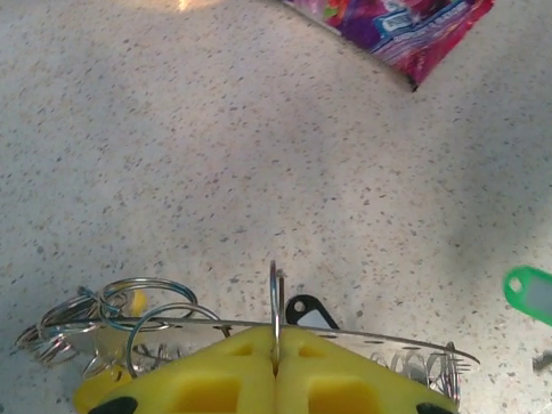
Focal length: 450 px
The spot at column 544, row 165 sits 30.3 cm from the camera.
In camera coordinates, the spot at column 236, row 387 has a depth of 7.2 cm.
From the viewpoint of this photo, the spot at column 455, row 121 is 31.5 cm away.
